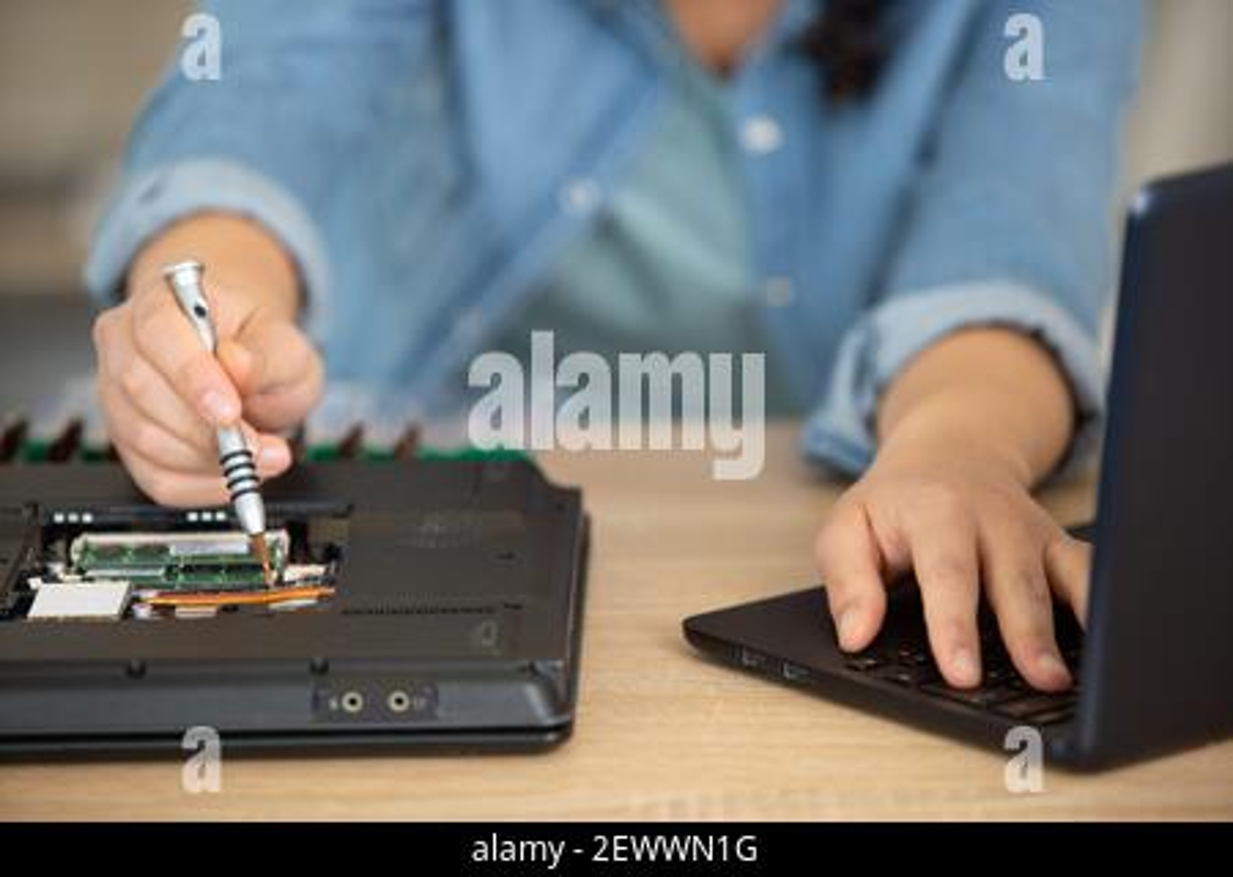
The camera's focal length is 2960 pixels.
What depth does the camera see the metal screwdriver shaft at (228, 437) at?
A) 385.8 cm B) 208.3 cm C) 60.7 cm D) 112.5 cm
D) 112.5 cm
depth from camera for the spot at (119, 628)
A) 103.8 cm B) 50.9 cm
A) 103.8 cm
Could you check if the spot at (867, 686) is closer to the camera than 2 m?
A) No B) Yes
B) Yes
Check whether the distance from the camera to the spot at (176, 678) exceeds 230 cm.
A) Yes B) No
B) No
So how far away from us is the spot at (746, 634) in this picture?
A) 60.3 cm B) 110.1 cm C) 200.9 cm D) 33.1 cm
B) 110.1 cm
